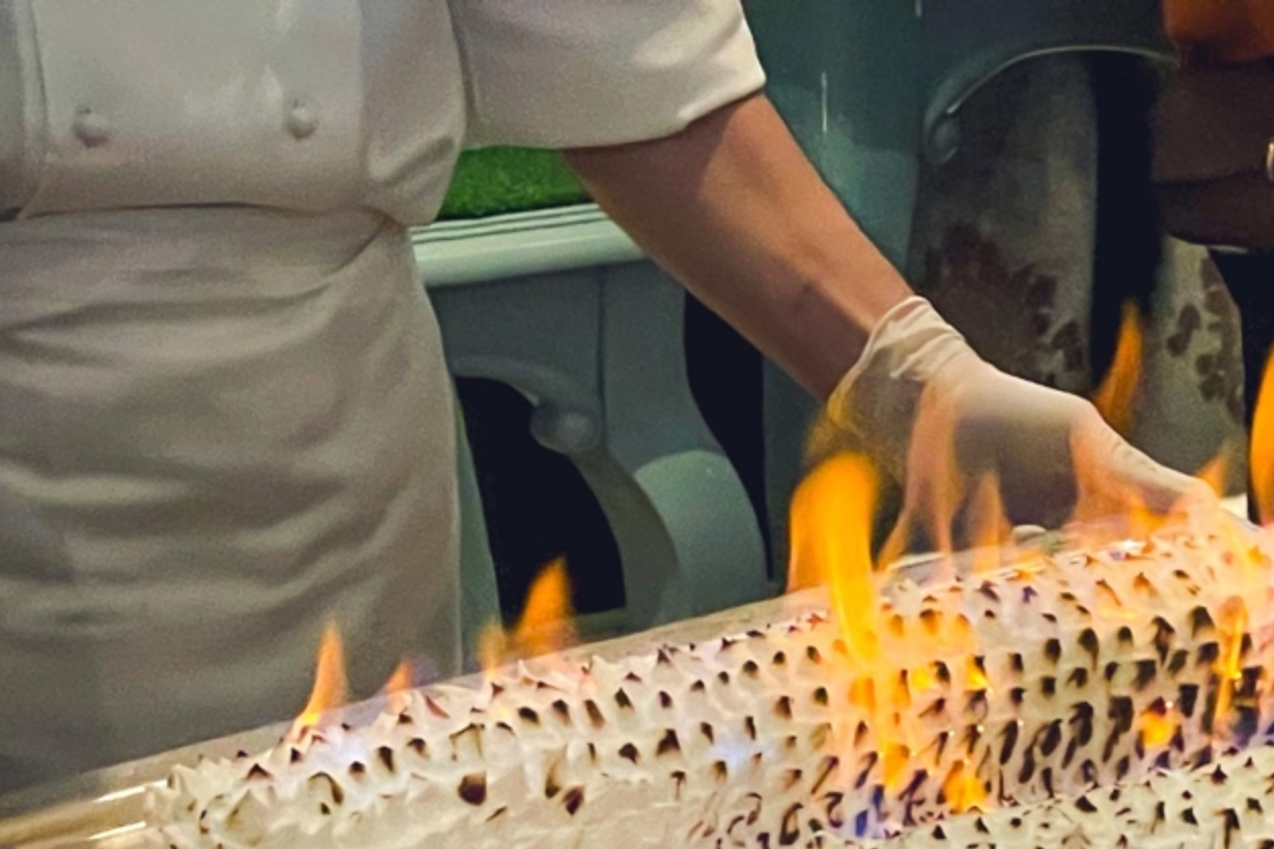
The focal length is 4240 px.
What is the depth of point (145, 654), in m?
2.024
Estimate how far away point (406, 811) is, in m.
1.747
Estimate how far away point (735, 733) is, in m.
1.811
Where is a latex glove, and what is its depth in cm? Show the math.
Location: (992, 432)
Edges: (849, 375), (1211, 501)
Size in pixels = sqrt((1211 - 849)^2 + (501 - 375)^2) = 383 px
True size: about 19.0 cm
Depth = focal length * true size / size in pixels = 4240 * 19.0 / 383 = 210.3 cm
